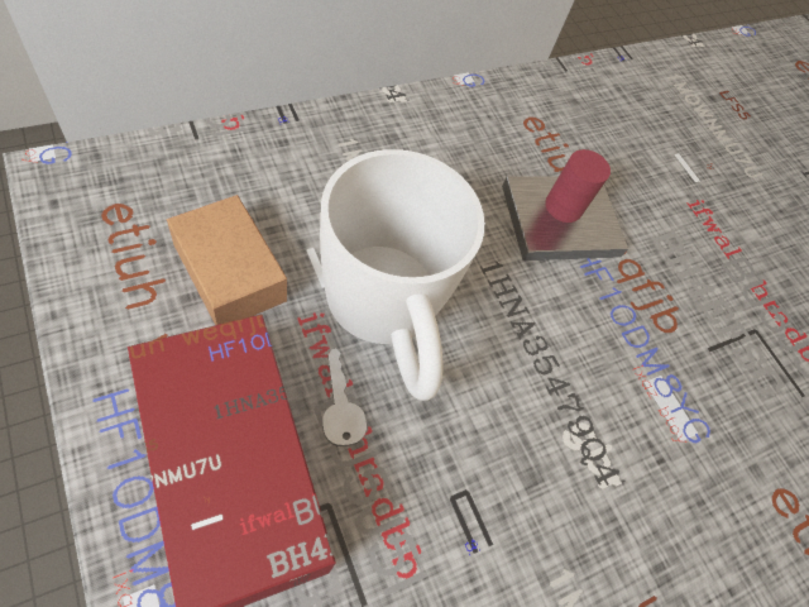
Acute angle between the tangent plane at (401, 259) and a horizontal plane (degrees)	1
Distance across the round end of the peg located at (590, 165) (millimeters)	24
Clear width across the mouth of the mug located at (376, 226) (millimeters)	67
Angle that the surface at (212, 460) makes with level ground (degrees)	0
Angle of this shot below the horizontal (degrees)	60
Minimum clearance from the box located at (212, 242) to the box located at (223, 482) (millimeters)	19
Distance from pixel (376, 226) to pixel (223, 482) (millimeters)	156
